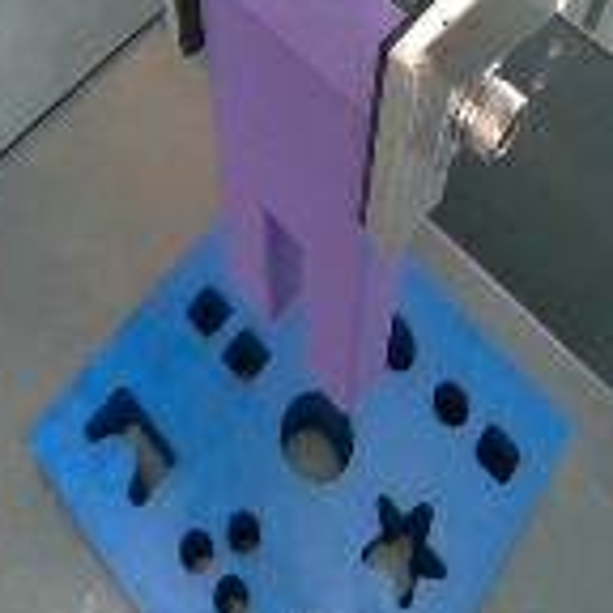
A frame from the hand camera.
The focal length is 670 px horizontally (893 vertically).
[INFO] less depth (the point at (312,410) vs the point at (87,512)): the point at (87,512)
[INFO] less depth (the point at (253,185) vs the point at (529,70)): the point at (253,185)
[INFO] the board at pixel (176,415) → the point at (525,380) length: 210mm
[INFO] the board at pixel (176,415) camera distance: 388mm
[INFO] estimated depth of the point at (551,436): 404mm
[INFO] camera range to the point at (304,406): 414mm
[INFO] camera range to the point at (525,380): 415mm
